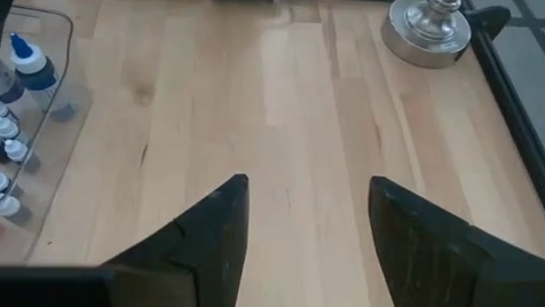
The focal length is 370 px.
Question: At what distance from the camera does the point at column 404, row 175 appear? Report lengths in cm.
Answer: 45.3

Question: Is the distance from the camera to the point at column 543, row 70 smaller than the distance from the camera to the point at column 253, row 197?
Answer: No.

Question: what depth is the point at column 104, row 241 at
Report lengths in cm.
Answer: 38.0

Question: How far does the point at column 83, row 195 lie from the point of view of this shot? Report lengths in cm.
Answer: 40.0

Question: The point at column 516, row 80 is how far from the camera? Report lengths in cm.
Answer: 170.8

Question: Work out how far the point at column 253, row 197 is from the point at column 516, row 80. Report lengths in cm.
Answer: 178.3

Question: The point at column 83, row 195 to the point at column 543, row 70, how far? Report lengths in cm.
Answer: 208.8

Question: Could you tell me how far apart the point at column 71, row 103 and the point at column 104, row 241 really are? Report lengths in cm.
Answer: 18.1

